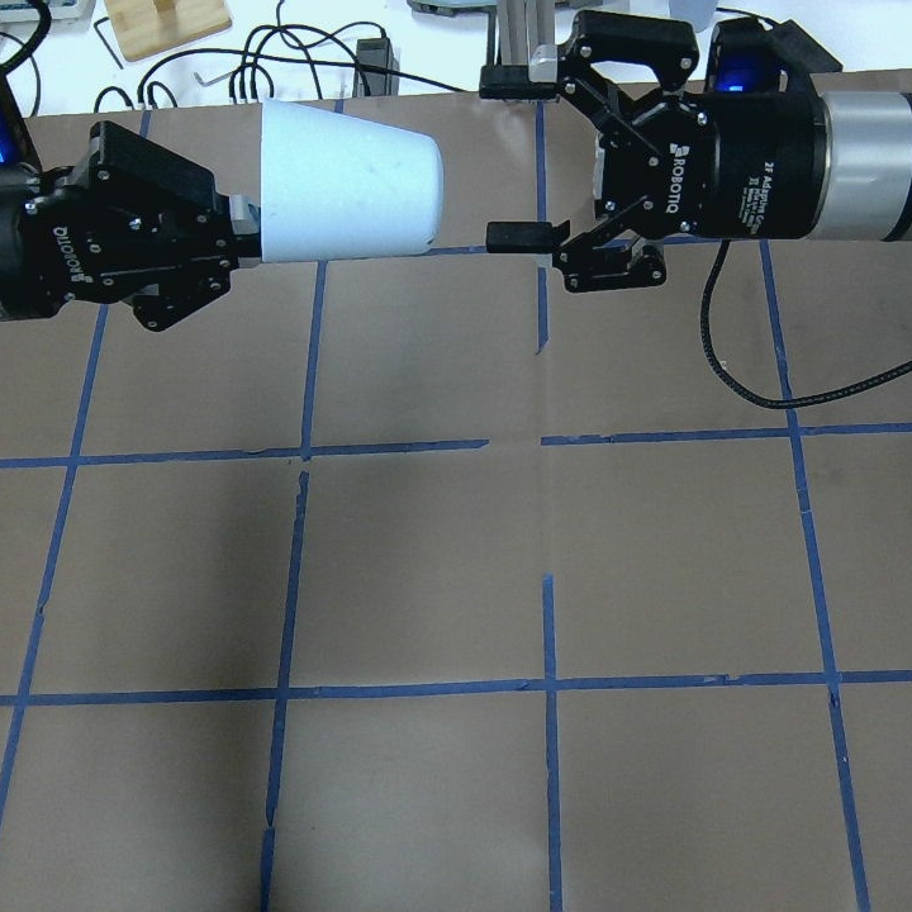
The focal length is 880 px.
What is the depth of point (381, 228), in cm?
43.1
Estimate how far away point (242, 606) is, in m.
0.832
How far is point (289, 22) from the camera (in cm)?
124.9
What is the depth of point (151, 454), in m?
0.902
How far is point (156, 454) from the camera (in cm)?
90.2
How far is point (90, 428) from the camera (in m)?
0.915
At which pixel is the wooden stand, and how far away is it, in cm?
(141, 28), 126.0 cm
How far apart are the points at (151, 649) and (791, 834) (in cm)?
58.5
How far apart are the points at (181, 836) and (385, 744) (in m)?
0.184
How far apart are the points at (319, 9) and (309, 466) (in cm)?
77.0
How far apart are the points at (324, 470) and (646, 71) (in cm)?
56.7
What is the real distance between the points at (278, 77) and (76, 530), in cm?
68.8
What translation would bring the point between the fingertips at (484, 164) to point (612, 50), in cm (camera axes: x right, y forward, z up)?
6.3, -5.9, 3.4
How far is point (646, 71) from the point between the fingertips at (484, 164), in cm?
9.9
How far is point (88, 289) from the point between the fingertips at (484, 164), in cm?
21.6
